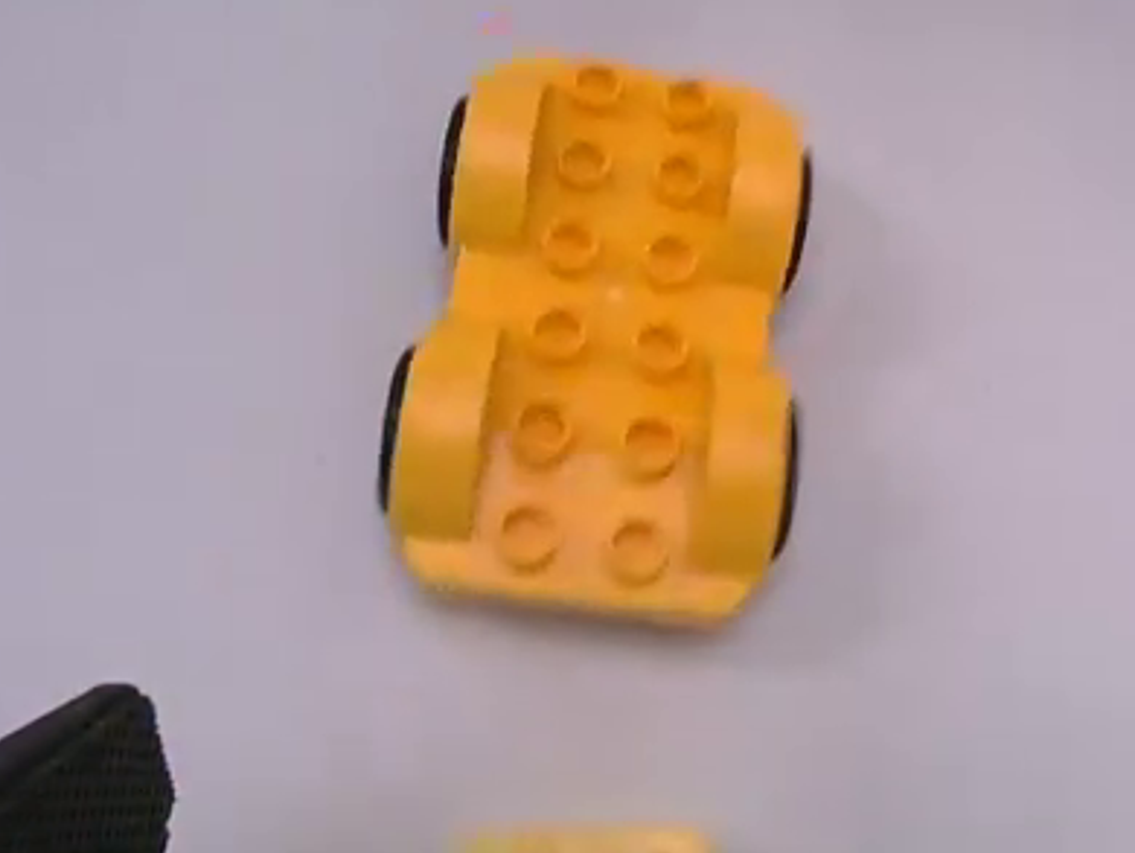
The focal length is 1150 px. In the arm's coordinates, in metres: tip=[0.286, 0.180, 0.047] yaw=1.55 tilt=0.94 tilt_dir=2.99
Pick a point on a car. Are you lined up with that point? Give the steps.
Car: at (592, 429)
Where the gripper would land, going straight down: (626, 814)
Error right in the picture ≈ -0.007 m
Error up in the picture ≈ 0.055 m
Picture right, in the arm's axes = (cos(yaw), sin(yaw)) = (cos(1.55), sin(1.55)) = (0.021, 1.000)
Picture up, in the arm's axes = (-sin(yaw), cos(yaw)) = (-1.000, 0.021)
Move = error right * picture right + error up * picture up = -0.007 * (0.021, 1.000) + 0.055 * (-1.000, 0.021) = (-0.055, -0.006) m
Goal = tip + move = (0.286, 0.180) + (-0.055, -0.006) = (0.231, 0.174) m
Length of the move = sqrt((-0.055)^2 + (-0.006)^2) = 0.055 m
Lined up (within 0.02 m)? 0.055 >= 0.02, so no
